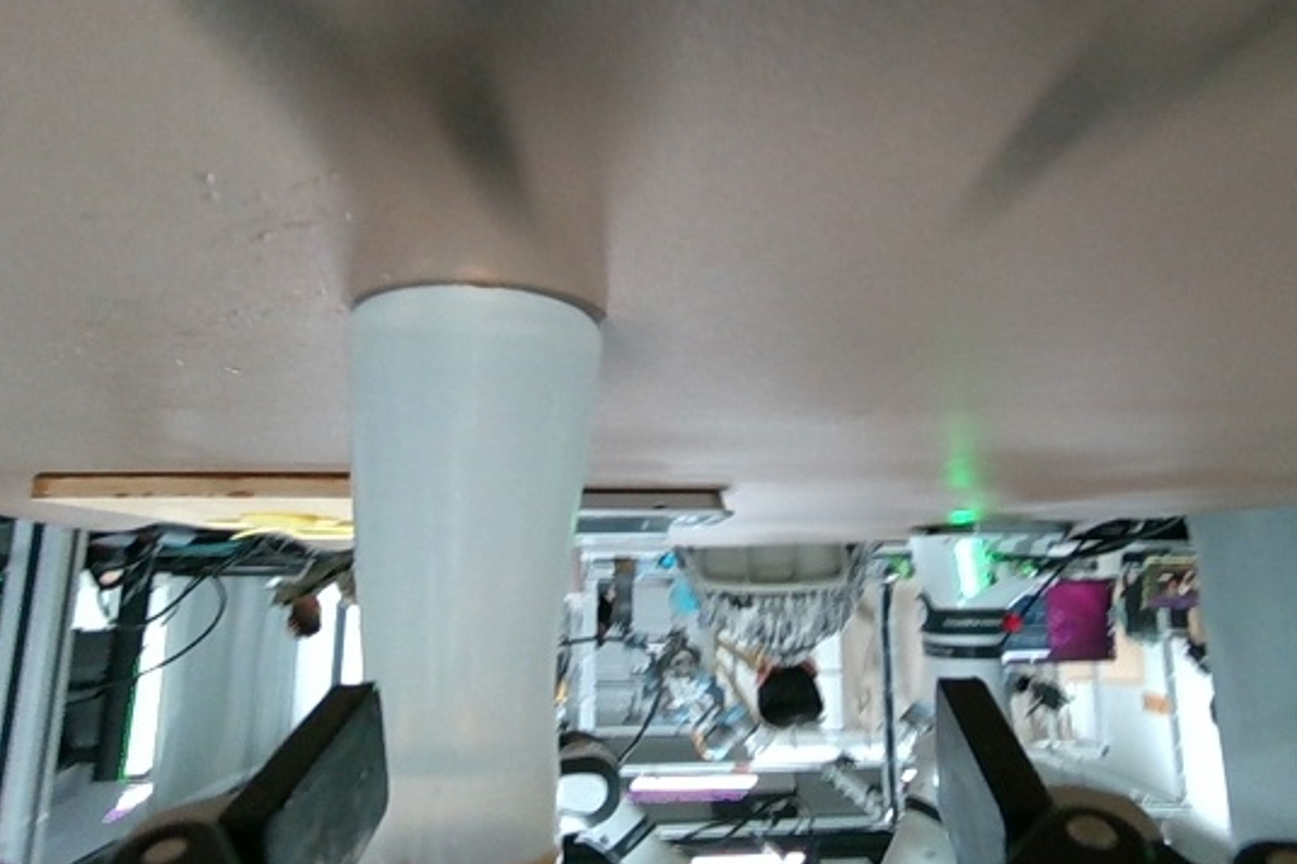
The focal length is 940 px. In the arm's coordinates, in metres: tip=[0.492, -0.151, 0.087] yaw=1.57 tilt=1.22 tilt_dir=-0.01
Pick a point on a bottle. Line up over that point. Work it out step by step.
Bottle: at (465, 589)
Going straight down, the gripper lands at: (670, 192)
Offset right in the image ≈ -0.053 m
Offset up in the image ≈ -0.067 m
Image right, in the arm's axes = (cos(yaw), sin(yaw)) = (cos(1.57), sin(1.57)) = (0.001, 1.000)
Image up, in the arm's axes = (-sin(yaw), cos(yaw)) = (-1.000, 0.001)
Move = offset right × image right + offset up × image up = -0.053 × (0.001, 1.000) + (-0.067) × (-1.000, 0.001) = (0.067, -0.053) m
New position = tip + move = (0.492, -0.151) + (0.067, -0.053) = (0.559, -0.204) m
Distance to move = √(0.067² + (-0.053)²) = 0.085 m
Lined up already (within 0.02 m)? 0.085 ≥ 0.02, so no
